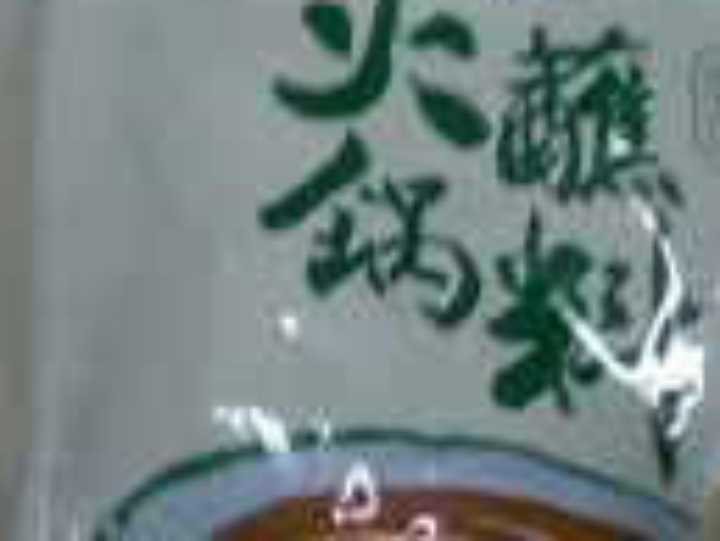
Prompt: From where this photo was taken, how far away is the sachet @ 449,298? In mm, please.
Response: Somewhere near 123 millimeters.

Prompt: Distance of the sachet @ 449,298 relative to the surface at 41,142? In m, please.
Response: My estimate is 0.046 meters.

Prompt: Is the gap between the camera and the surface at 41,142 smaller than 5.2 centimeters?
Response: nope

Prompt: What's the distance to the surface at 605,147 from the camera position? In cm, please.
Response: The depth is 13.7 centimeters.

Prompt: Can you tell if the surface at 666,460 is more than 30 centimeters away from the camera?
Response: nope

